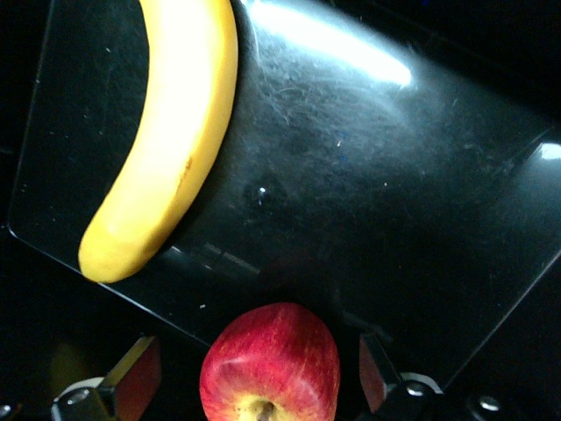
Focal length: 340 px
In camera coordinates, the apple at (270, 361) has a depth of 14.9 cm.
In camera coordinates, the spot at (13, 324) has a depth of 18.3 cm.
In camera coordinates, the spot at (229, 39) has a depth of 15.0 cm.
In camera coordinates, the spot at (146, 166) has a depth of 15.8 cm.
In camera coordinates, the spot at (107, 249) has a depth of 17.5 cm.
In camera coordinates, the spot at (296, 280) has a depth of 20.2 cm.
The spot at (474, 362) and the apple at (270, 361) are 12.3 cm apart.
